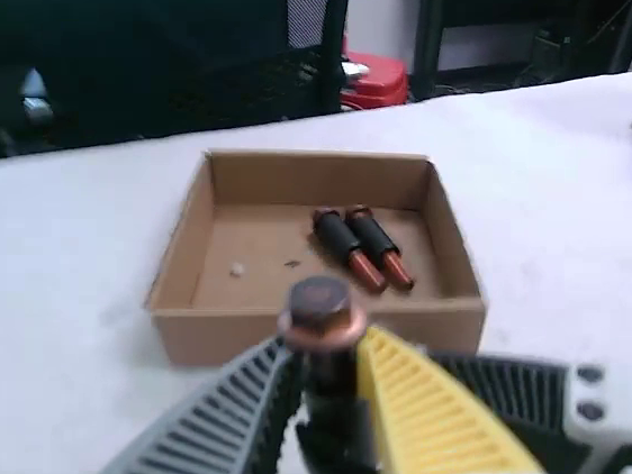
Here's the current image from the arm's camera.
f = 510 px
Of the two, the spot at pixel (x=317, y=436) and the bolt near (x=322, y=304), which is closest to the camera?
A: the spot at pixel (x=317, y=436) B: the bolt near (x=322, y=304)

B: the bolt near (x=322, y=304)

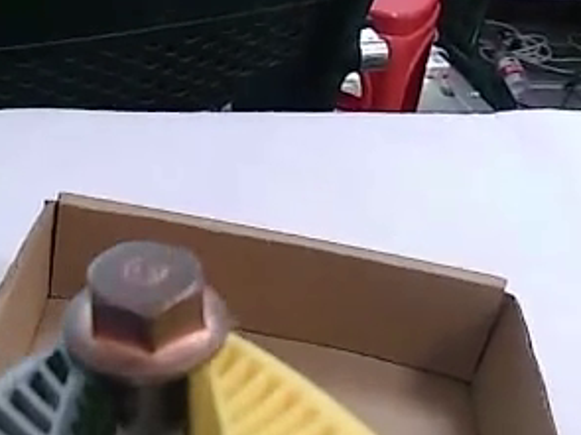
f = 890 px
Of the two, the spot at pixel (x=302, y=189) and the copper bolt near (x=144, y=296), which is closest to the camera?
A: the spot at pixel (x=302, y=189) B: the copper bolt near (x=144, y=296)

B: the copper bolt near (x=144, y=296)

